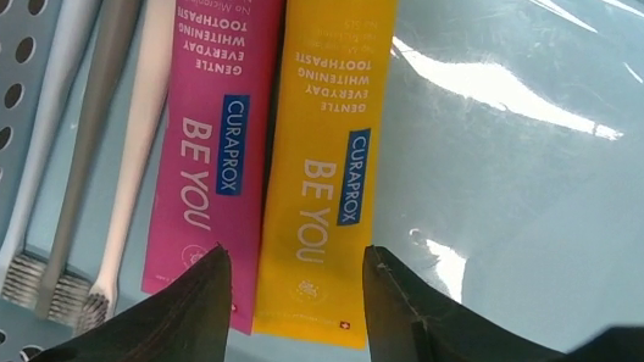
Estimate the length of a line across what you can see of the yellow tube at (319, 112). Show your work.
True size ≈ 2.9 cm
Edge pixels: (277, 108), (380, 118)
Apparent size = √((380 - 277)² + (118 - 108)²) = 103 px
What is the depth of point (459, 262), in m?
0.185
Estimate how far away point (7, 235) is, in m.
0.190
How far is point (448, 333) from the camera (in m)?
0.080
